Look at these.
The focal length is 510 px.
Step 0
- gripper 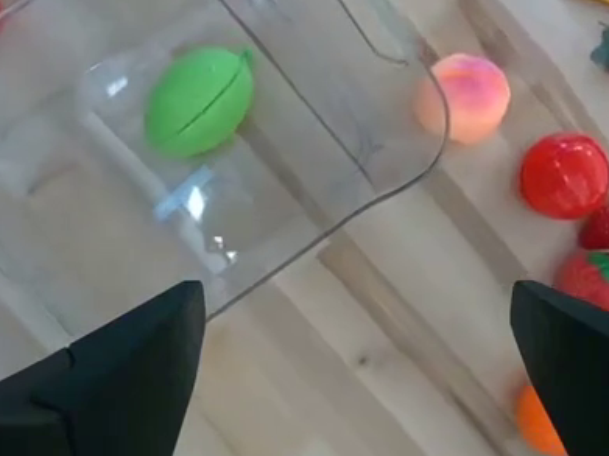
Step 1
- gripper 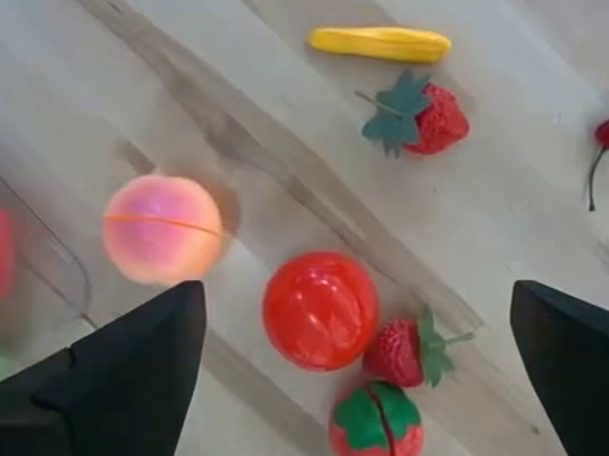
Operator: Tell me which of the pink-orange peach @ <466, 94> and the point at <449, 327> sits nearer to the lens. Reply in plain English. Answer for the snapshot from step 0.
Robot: The pink-orange peach @ <466, 94>, it seems.
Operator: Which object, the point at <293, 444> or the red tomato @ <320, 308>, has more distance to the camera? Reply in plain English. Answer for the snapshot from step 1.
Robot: Probably the point at <293, 444>.
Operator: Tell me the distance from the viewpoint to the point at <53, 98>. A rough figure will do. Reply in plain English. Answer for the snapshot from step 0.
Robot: 31 cm from the camera.
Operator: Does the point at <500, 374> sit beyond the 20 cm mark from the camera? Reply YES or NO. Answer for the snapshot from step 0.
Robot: YES.
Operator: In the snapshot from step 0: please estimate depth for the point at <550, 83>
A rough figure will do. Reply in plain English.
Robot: It's 33 cm away.
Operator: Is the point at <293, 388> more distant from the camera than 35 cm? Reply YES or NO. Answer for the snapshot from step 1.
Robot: NO.
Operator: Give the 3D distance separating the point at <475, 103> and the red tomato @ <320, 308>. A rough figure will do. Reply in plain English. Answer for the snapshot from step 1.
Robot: approx 13 cm
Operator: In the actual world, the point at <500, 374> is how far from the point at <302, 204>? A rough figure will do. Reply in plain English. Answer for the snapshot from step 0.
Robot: They're about 18 cm apart.
